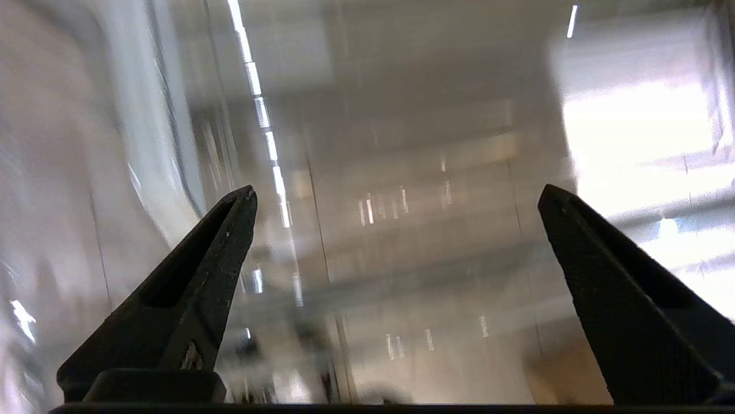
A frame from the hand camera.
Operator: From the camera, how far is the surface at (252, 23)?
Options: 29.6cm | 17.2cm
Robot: 29.6cm
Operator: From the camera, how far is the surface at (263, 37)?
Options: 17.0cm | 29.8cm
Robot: 29.8cm
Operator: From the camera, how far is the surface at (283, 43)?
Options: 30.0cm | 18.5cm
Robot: 30.0cm
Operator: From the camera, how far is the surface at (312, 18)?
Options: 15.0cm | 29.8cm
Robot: 29.8cm
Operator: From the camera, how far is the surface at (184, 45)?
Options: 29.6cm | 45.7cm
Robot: 29.6cm
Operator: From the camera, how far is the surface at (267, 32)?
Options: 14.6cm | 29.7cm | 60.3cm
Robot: 29.7cm
